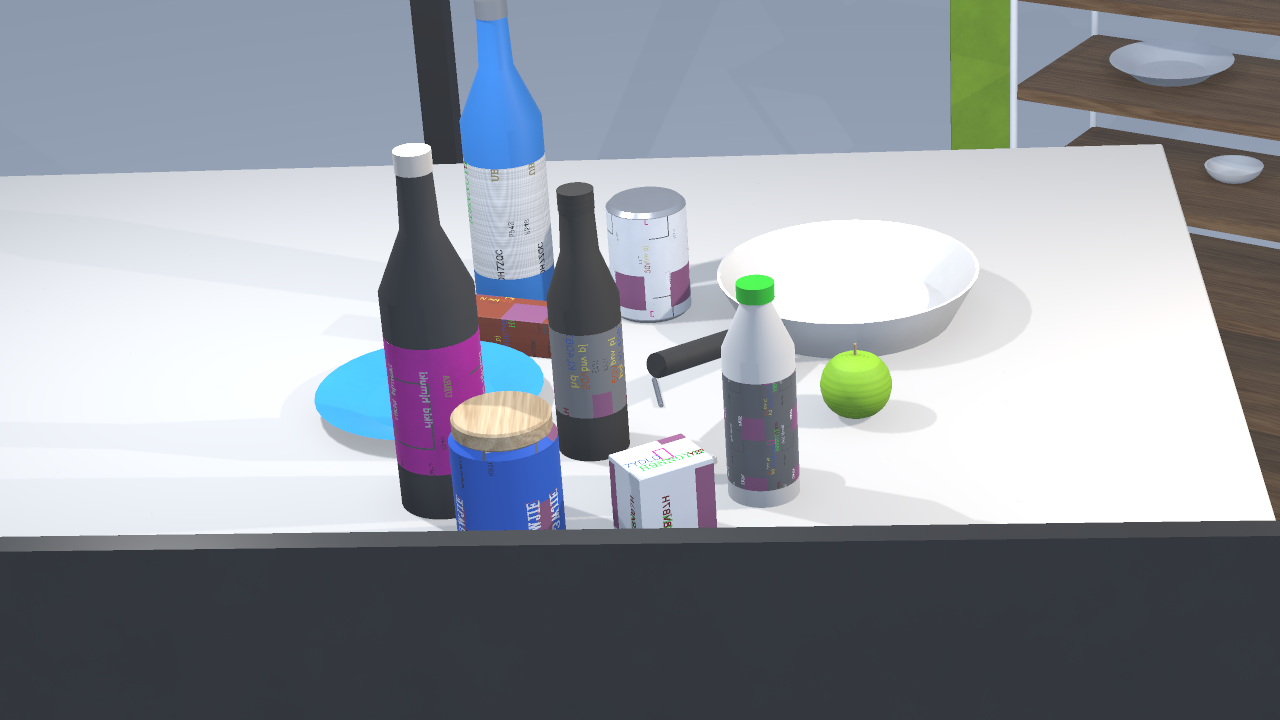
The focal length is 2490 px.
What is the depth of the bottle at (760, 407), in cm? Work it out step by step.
Real size ≈ 19.0 cm
Endpoints: (754, 275), (765, 507)
Apparent size = √((765 - 754)² + (507 - 275)²) = 232 px
Distance = focal length · real size / apparent size = 2490 · 19.0 / 232 = 203.9 cm
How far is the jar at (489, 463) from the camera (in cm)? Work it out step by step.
Real size ≈ 8.2 cm
Endpoints: (451, 467), (559, 458)
Apparent size = √((559 - 451)² + (467 - 458)²) = 108 px
Distance = focal length · real size / apparent size = 2490 · 8.2 / 108 = 189.1 cm
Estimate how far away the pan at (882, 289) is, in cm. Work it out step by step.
Real size ≈ 22.8 cm
Endpoints: (721, 289), (970, 289)
Apparent size = 970 - 721 = 249 px
Distance = focal length · real size / apparent size = 2490 · 22.8 / 249 = 228.0 cm
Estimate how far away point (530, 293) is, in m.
2.331
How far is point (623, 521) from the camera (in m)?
1.926
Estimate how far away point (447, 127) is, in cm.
344.5
